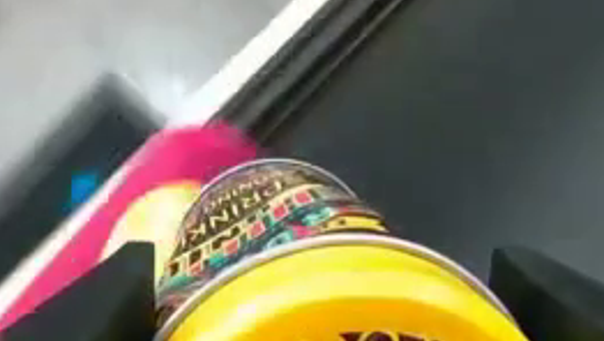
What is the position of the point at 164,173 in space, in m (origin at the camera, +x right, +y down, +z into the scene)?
(-0.057, 0.001, 0.308)

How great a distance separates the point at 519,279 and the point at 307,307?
35mm

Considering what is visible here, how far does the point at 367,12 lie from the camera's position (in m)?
0.382

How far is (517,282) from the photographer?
0.318ft

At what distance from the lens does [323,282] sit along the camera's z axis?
2.93 inches

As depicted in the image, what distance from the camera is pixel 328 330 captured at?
0.073 m

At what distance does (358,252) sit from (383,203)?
0.281 meters

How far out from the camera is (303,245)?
0.081 m

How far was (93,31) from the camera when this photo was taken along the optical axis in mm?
1458

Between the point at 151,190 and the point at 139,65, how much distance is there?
115.3cm

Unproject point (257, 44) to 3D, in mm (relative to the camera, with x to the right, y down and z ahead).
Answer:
(-25, -67, 398)

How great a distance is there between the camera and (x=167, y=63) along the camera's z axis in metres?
1.397

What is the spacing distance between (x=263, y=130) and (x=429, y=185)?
0.085 metres

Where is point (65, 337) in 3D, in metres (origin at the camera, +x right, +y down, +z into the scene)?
(-0.024, 0.017, 0.073)

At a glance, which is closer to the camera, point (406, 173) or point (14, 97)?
point (406, 173)

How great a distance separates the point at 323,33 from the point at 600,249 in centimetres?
16.5

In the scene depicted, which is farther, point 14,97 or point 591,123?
point 14,97

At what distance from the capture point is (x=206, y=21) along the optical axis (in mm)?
1414

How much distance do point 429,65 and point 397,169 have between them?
0.190 feet

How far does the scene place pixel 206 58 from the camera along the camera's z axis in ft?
4.540
